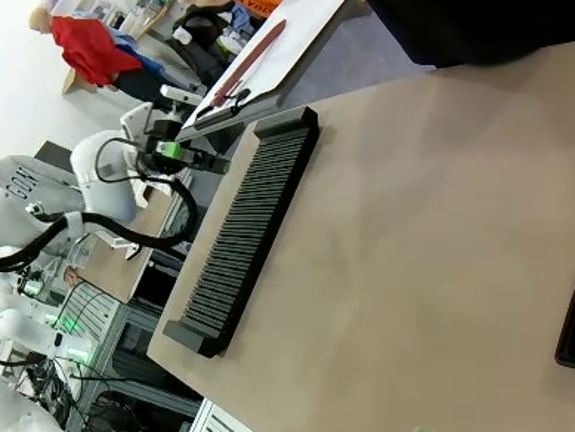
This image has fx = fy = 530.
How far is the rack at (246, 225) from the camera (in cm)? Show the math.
Real size ≈ 48.0 cm
Edges: (190, 350), (301, 108)
Size in the image = √((301 − 190)² + (350 − 108)²) = 266 px
Distance from the camera = focal length × real size / size in the image = 530 × 48.0 / 266 = 95.6 cm
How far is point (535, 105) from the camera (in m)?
0.535
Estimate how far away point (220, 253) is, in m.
1.012
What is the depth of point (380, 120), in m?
0.790
